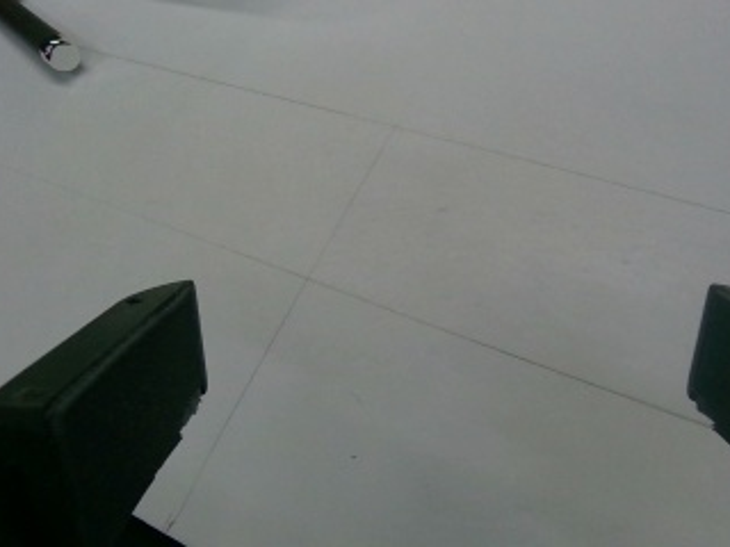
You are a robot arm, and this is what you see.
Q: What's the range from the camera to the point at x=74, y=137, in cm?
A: 29 cm.
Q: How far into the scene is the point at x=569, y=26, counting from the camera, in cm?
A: 26 cm.
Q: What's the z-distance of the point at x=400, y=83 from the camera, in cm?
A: 26 cm.
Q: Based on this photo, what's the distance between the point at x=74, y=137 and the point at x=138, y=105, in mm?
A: 39 mm.
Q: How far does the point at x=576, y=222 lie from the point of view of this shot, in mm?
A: 210 mm.
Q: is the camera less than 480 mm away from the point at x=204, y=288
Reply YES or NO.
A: YES.
